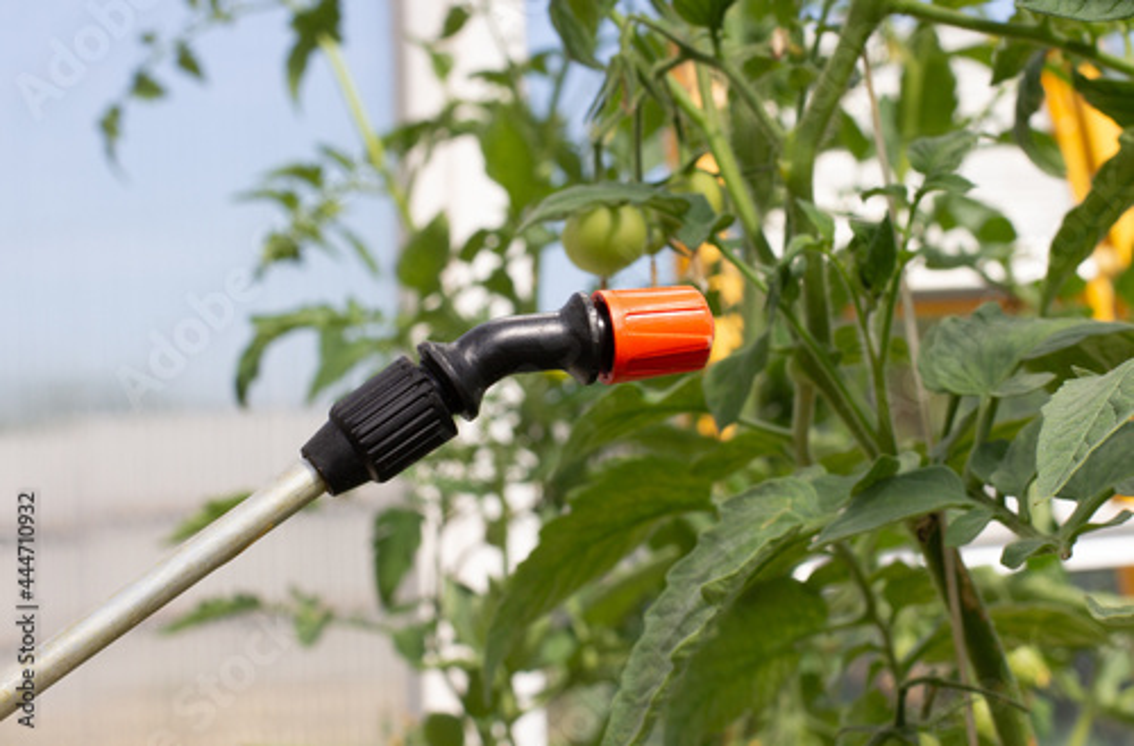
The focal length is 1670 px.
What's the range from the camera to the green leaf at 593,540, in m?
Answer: The green leaf at 593,540 sits about 0.641 m away.
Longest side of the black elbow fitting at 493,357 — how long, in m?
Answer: I'd put the black elbow fitting at 493,357 at 0.118 m.
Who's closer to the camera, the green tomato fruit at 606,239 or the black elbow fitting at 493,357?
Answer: The nearer one is the black elbow fitting.
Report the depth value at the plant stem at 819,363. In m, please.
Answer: Approximately 0.578 m.
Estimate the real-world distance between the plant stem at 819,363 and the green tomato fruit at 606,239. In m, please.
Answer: About 0.086 m apart.
